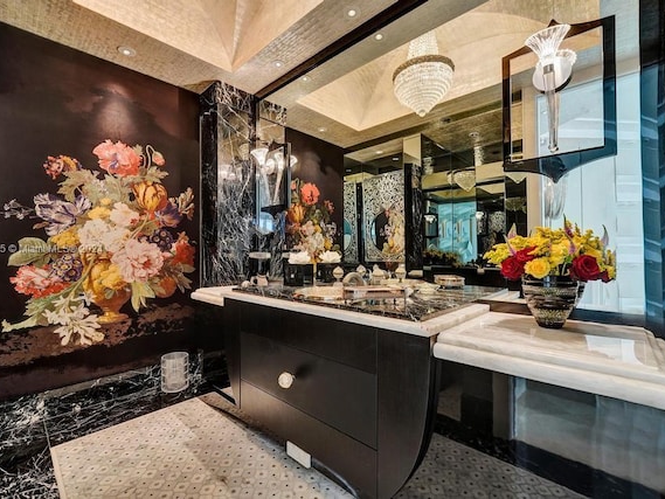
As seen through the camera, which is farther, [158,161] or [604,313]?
[158,161]

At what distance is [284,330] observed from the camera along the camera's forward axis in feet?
5.39

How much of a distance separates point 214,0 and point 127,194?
1672 millimetres

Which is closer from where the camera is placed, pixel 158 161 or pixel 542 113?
pixel 542 113

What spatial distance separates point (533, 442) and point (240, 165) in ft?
9.48

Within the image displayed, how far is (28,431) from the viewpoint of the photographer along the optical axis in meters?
1.94

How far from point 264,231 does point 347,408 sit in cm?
199

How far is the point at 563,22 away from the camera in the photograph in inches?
57.4

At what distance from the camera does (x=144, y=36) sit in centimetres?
206

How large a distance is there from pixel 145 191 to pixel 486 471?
117 inches

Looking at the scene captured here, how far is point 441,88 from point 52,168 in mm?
2747

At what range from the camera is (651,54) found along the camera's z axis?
1.22 meters

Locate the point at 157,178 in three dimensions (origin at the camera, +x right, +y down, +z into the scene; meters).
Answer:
(-1.53, -0.62, 2.56)

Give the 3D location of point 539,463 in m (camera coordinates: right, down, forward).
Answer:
(0.92, 0.95, 1.36)

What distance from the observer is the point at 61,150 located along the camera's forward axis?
2.12 metres

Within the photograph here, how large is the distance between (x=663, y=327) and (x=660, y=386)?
630 millimetres

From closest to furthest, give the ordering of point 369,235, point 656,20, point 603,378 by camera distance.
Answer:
point 603,378, point 656,20, point 369,235

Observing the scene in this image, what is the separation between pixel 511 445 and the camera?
1.43 m

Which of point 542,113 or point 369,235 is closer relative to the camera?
point 542,113

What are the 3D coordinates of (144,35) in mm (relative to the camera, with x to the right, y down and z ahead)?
(-1311, -1487, 2048)

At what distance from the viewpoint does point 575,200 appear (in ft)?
4.65

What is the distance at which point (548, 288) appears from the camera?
1164 millimetres

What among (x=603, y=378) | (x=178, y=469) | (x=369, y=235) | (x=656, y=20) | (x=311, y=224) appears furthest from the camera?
(x=311, y=224)
